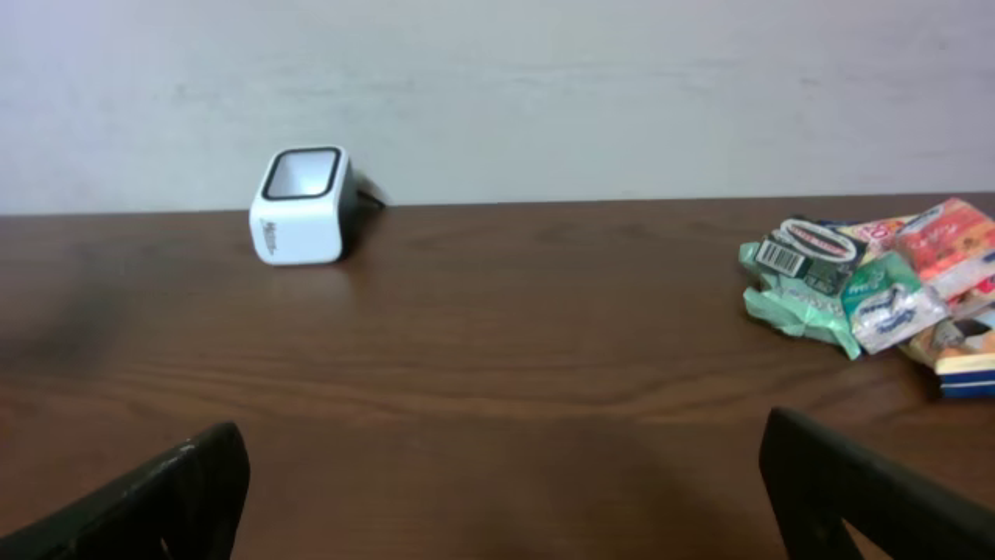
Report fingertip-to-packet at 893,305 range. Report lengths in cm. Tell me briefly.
37.4 cm, roughly.
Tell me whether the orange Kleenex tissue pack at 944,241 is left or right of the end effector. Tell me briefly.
Right, no doubt.
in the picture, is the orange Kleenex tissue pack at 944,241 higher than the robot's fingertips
Yes.
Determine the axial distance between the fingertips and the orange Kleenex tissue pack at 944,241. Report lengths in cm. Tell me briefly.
Looks like 26.4 cm.
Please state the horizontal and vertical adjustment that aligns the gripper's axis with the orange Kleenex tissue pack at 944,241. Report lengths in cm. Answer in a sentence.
Shift 31.9 cm to the right and 5.3 cm down.
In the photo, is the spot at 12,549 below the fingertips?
Yes.
